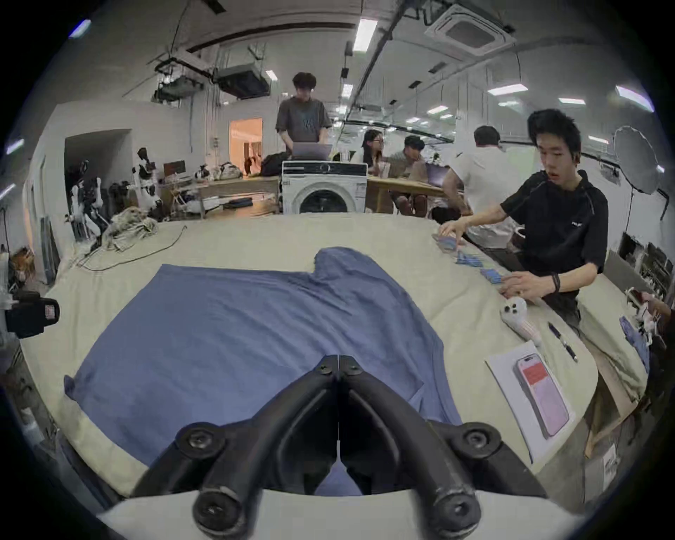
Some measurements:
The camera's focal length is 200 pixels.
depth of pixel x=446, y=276 494mm from the camera.
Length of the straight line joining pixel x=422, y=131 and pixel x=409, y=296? About 8271mm.
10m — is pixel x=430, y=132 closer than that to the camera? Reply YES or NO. YES
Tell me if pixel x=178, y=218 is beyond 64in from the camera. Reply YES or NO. YES
